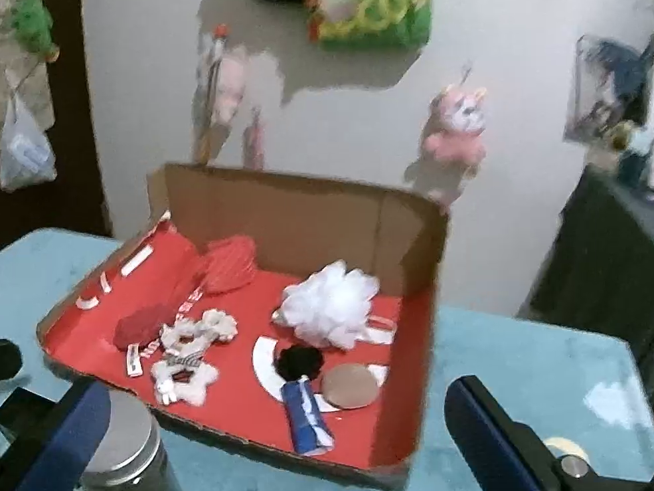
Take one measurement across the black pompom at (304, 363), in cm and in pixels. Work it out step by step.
Physical size ≈ 4.3 cm
Endpoints: (275, 363), (322, 363)
Size in pixels = 322 - 275 = 47 px
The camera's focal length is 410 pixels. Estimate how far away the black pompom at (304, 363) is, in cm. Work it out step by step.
Depth = focal length × physical size / size in pixels = 410 × 4.3 / 47 = 37.5 cm
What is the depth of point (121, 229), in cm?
178.6
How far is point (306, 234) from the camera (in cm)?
48.4
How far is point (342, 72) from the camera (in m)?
1.11
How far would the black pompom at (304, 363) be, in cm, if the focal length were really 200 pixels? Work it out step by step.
Depth = focal length × physical size / size in pixels = 200 × 4.3 / 47 = 18.3 cm
